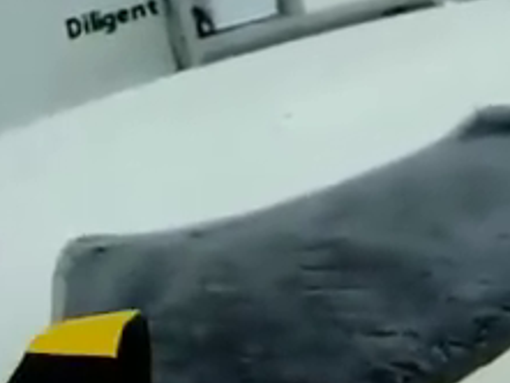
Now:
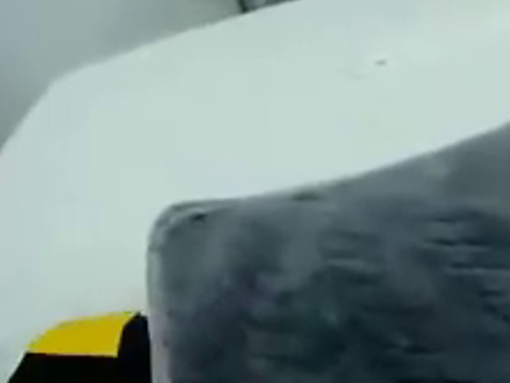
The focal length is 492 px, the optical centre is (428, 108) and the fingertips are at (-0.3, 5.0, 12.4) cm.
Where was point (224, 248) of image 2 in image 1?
[120, 275]
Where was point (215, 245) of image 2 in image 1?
[112, 273]
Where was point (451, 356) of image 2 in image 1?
[292, 362]
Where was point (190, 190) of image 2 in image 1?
[98, 226]
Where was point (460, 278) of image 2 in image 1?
[314, 298]
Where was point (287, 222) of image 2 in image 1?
[176, 254]
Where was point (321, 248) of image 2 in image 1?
[200, 275]
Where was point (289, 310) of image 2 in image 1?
[166, 326]
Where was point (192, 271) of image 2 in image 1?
[91, 293]
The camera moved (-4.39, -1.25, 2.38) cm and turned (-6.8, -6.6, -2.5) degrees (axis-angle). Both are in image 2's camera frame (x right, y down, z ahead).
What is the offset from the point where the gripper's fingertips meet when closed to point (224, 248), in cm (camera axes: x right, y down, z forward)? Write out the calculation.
In image 1: (120, 275)
Lens distortion: too large to triangulate
Estimated depth ≈ 21.2 cm
Right of the camera ≈ -9.6 cm
Down from the camera ≈ 6.6 cm
From the fingertips = (right, down, depth) - fingertips = (-9.6, 6.6, 21.2) - (-0.3, 5.0, 12.4) = (-9.3, 1.6, 8.8) cm
If I closed now, would that point be between the fingertips? no
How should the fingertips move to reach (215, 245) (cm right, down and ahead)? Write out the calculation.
In image 1: (112, 273)
Lens distortion: too large to triangulate
Estimated depth ≈ 21.1 cm
Right of the camera ≈ -10.1 cm
Down from the camera ≈ 6.5 cm
From the fingertips = (right, down, depth) - fingertips = (-10.1, 6.5, 21.1) - (-0.3, 5.0, 12.4) = (-9.8, 1.5, 8.7) cm
If I closed now, would that point be between the fingertips? no
